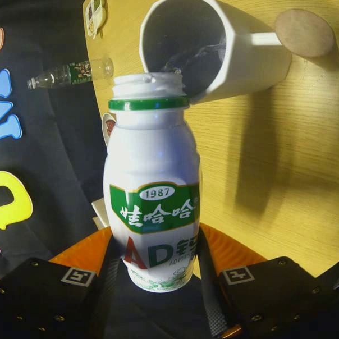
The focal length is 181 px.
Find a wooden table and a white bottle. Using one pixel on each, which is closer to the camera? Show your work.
Wooden table: pixel (302, 158), depth ≈ 14.9 cm
White bottle: pixel (153, 169), depth ≈ 8.1 cm
Comparison: 8.1 < 14.9
Closer to the camera: white bottle
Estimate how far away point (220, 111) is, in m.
0.216
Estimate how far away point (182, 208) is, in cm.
8.9
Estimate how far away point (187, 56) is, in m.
0.139
